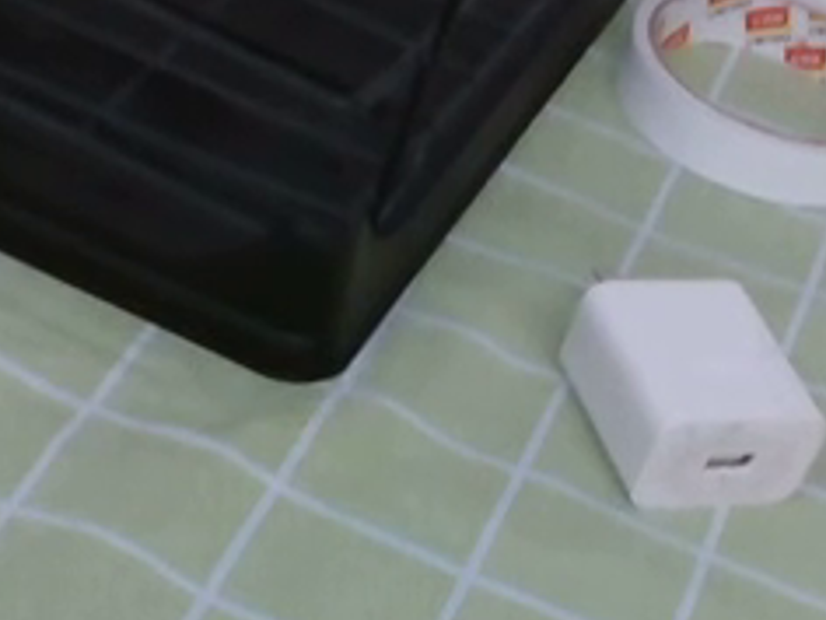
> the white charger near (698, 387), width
Side to side, the width of the white charger near (698, 387) is about 4.9 cm.
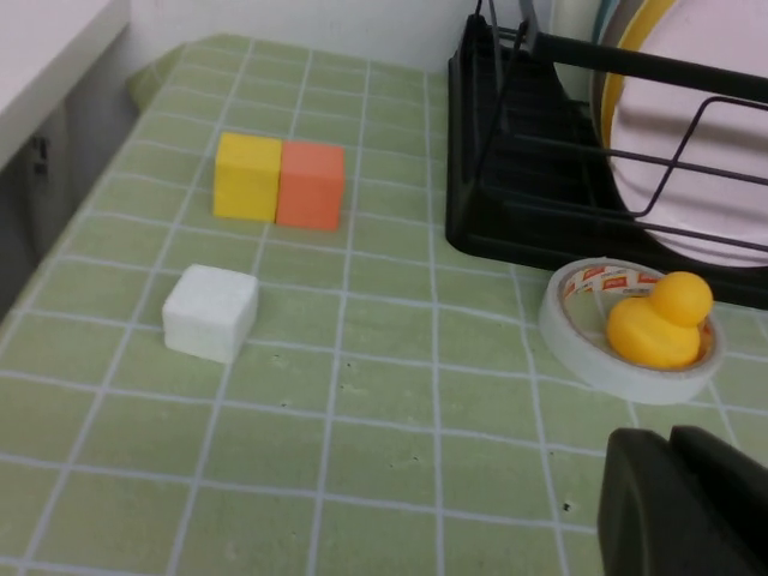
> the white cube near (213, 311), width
Side to side, the width of the white cube near (213, 311) is about 3.7 cm.
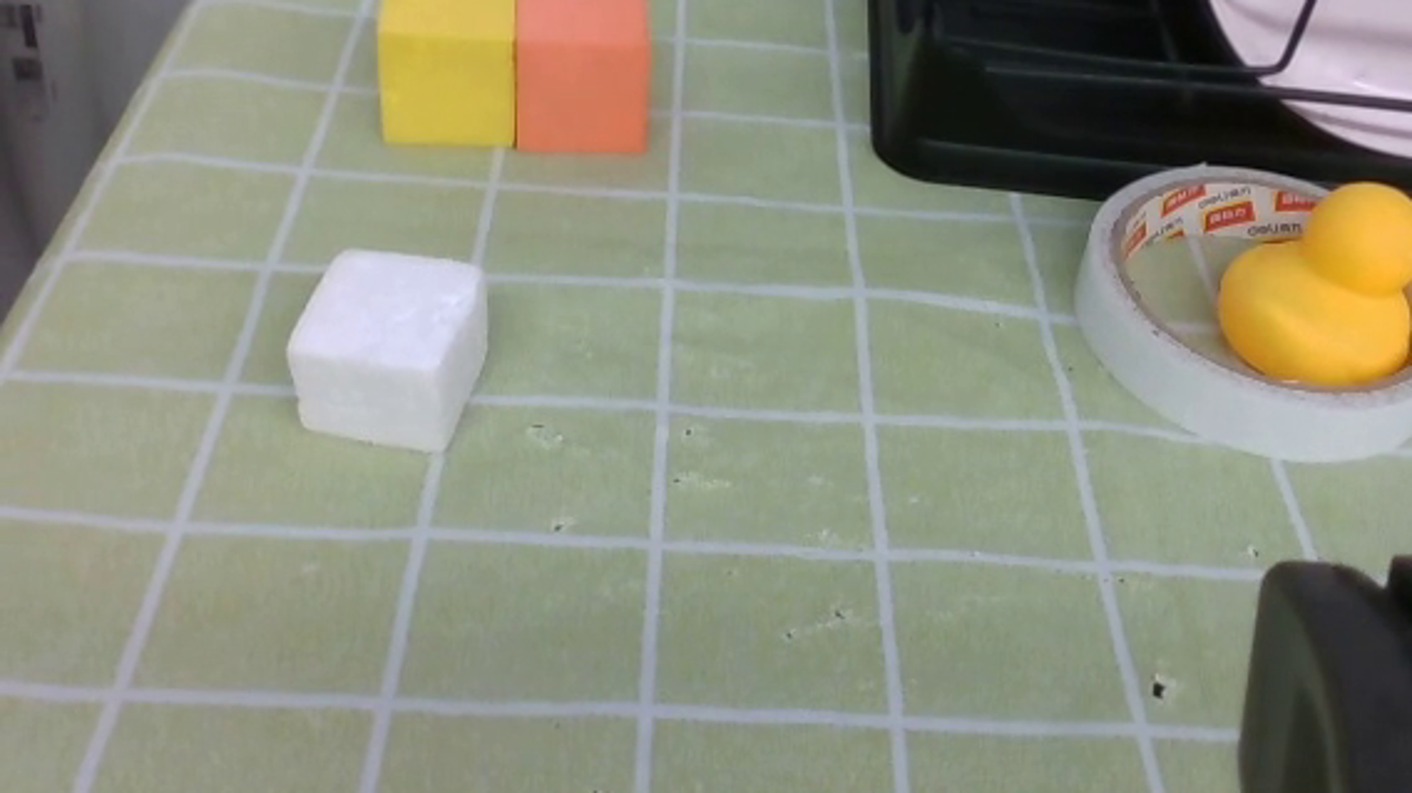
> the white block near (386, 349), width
Side to side, the width of the white block near (386, 349) is about 3.9 cm.
